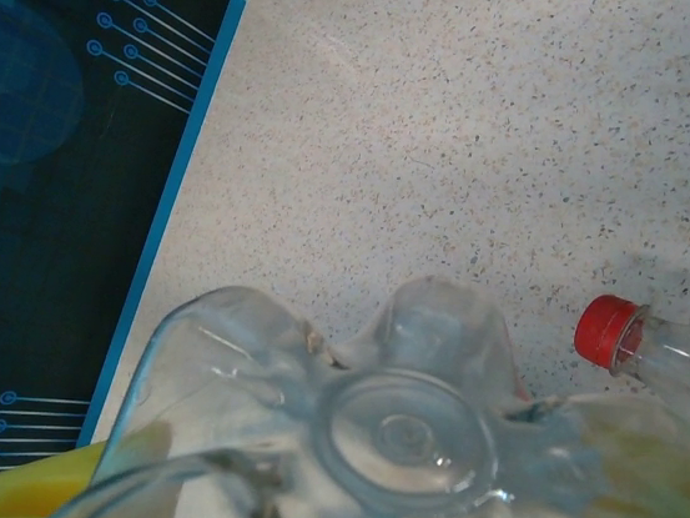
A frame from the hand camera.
Q1. Which is at a greater distance from the camera, the spot at pixel (342, 38) or the red-capped bottle @ (660, 352)?
a. the spot at pixel (342, 38)
b. the red-capped bottle @ (660, 352)
A1. a

Q2. At what distance from the camera does the table @ (523, 116) appear?
a. 800 mm
b. 183 mm
c. 299 mm
d. 489 mm
A2. c

Q3. Estimate how far from the lens the spot at pixel (635, 357) is.
a. 46 mm
b. 219 mm
c. 477 mm
d. 100 mm
A3. b

Q4. Estimate depth: the spot at pixel (231, 64).
a. 295 mm
b. 627 mm
c. 138 mm
d. 1335 mm
A4. b

Q5. Along the viewing direction, how far away is the spot at pixel (71, 139)?
a. 2449 mm
b. 611 mm
c. 1542 mm
d. 971 mm
A5. b

Q6. Give me the range from the camera to the spot at pixel (74, 76).
a. 602 mm
b. 1153 mm
c. 314 mm
A6. a

Q7. How far off is the spot at pixel (91, 239) from whoever took this picture?
a. 126 mm
b. 217 mm
c. 374 mm
d. 645 mm
A7. d

